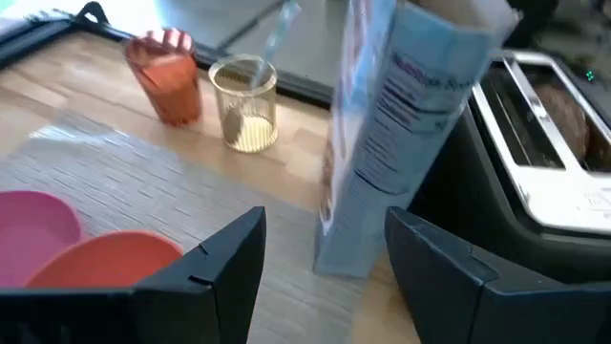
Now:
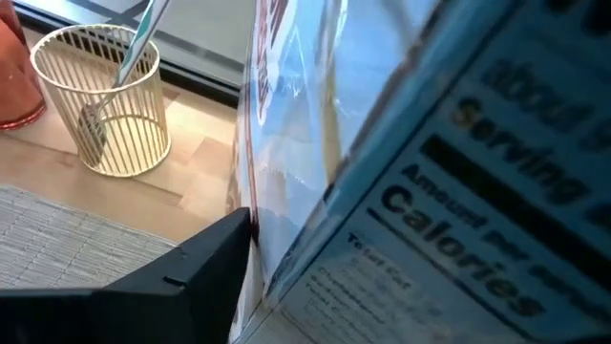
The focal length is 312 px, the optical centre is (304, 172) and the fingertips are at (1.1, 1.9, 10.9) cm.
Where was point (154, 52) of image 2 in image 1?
[272, 71]
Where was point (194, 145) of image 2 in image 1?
[292, 132]
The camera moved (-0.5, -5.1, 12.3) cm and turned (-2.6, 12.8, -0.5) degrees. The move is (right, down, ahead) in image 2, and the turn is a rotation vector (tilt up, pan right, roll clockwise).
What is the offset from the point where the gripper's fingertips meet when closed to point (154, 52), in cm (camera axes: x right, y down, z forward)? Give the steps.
Match in image 1: (272, 71)
Lens distortion: small
Corrected for the turn = (272, 71) rotated by (2.6, -12.8, 0.5) degrees = (199, 49)
Parallax in x = 199 - 154 = 45 px
Pixels from centre = 199 - 304 = -105 px
Depth = (focal length * move right - pixels from centre * move ahead) / parallax = (312 * (-0.5) - (-105) * 12.3) / 45 = (-156 - (-1291.5)) / 45 = 1135.5 / 45 = 25.2 cm
Right of the camera ≈ -12.2 cm
Down from the camera ≈ -9.8 cm
From the fingertips = (right, down, depth) - fingertips = (-12.2, -9.8, 25.2) - (1.1, 1.9, 10.9) = (-13.3, -11.7, 14.3) cm
Would closing now pinch that exact spot? no
